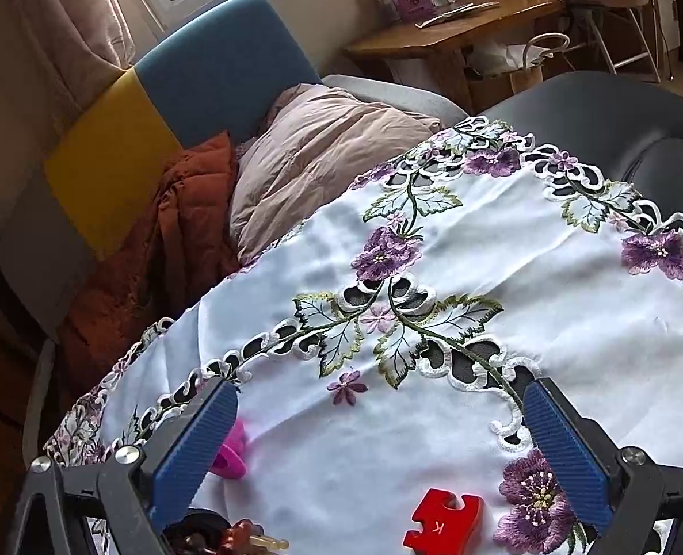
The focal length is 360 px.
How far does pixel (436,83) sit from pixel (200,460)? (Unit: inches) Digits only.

35.3

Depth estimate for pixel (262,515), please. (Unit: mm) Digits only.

204

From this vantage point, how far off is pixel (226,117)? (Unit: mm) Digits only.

756

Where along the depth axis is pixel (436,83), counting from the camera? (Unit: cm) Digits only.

75.6

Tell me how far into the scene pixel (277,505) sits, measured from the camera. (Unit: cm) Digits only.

20.6

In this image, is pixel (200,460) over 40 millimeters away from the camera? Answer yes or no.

Yes

